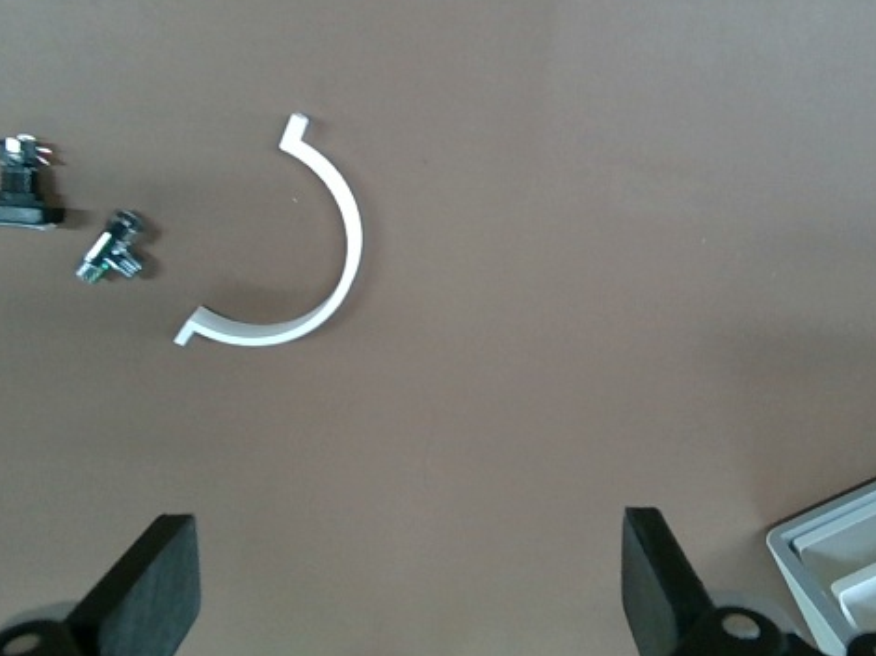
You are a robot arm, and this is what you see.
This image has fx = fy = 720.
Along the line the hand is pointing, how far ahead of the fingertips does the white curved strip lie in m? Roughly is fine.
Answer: 0.38 m
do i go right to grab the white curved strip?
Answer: no
